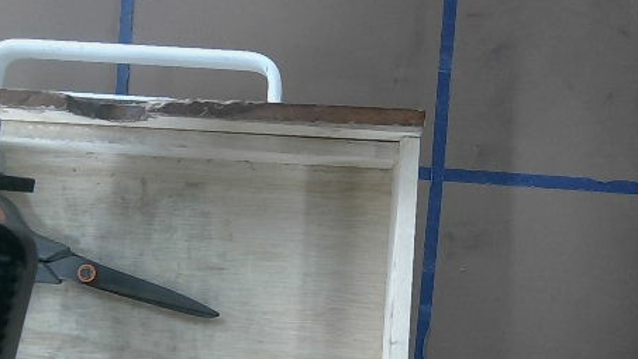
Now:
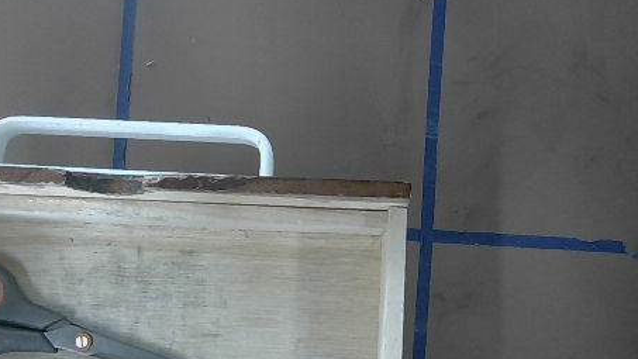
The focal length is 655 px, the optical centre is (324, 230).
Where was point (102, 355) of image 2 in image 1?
[106, 287]
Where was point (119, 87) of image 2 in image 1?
[121, 10]
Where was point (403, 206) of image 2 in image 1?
[415, 135]
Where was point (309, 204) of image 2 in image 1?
[318, 133]
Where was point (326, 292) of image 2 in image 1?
[334, 226]
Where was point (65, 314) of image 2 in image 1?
[68, 245]
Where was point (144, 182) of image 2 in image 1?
[148, 107]
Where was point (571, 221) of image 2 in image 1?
[585, 161]
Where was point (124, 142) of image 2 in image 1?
[127, 68]
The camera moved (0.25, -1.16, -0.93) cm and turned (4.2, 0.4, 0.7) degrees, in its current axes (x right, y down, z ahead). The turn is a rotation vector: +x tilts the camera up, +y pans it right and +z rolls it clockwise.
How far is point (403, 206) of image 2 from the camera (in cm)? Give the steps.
In image 1: (415, 135)
Lens distortion: small
Corrected for the turn = (415, 135) rotated by (-4.2, -0.4, -0.7) degrees = (409, 183)
Shift in y = 183 - 206 = -23 px
Pixels from centre = 183 - 230 = -47 px
Depth = (focal length * move down - pixels from centre * move ahead) / shift = (655 * (-1.16) - (-47) * (-0.93)) / (-23) = (-759.8 - 43.71) / (-23) = -803.51 / (-23) = 34.9 cm
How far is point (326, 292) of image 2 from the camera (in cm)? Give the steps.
In image 1: (334, 226)
Lens distortion: small
Corrected for the turn = (334, 226) rotated by (-4.2, -0.4, -0.7) degrees = (330, 274)
Shift in y = 274 - 292 = -18 px
Pixels from centre = 274 - 230 = 44 px
Depth = (focal length * move down - pixels from centre * move ahead) / shift = (655 * (-1.16) - 44 * (-0.93)) / (-18) = (-759.8 - (-40.92)) / (-18) = -718.88 / (-18) = 39.9 cm
